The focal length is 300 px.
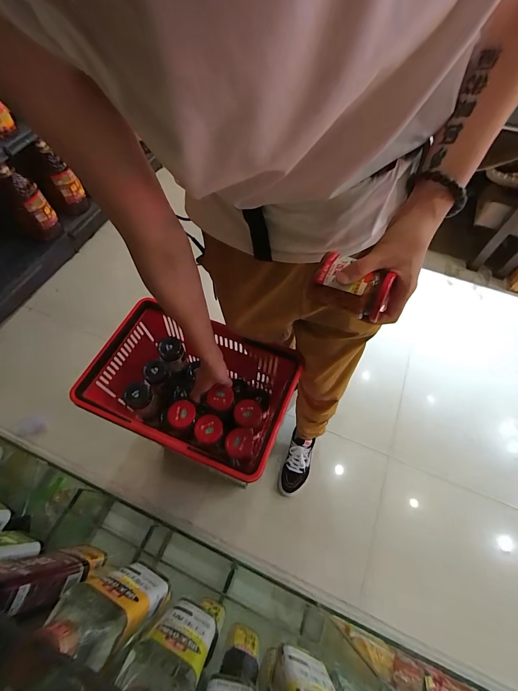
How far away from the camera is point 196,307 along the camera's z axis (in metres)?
0.528

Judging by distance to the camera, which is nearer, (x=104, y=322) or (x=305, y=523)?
(x=305, y=523)

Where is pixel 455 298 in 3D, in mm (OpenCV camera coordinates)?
(1151, -275, 1786)

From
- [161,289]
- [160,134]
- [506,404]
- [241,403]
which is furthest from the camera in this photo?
[506,404]

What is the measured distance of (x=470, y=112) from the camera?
1.081ft

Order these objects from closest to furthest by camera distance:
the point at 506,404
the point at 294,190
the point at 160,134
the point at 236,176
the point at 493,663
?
the point at 160,134
the point at 236,176
the point at 294,190
the point at 493,663
the point at 506,404

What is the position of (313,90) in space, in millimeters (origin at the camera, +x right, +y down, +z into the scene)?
(38, -177, 212)

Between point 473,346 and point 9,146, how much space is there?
2.482 metres

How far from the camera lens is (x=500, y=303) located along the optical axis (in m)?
1.728

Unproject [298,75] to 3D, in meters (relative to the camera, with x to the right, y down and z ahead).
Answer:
(0.026, -0.176, 0.198)

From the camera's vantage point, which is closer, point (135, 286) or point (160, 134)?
point (160, 134)

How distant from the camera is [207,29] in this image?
0.166m

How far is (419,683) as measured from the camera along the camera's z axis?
2.362 feet

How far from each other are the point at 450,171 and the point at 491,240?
1661 mm

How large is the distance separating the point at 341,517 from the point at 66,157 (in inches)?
52.86

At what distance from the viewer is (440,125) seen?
348mm

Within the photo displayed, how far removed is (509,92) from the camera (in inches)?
12.31

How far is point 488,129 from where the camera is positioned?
0.325m

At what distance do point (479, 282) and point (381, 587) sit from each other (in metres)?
1.648

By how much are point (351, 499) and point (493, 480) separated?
2.142 feet

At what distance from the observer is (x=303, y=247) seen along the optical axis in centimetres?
45.8

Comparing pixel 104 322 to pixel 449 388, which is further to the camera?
pixel 104 322

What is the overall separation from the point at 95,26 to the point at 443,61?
25.6 centimetres
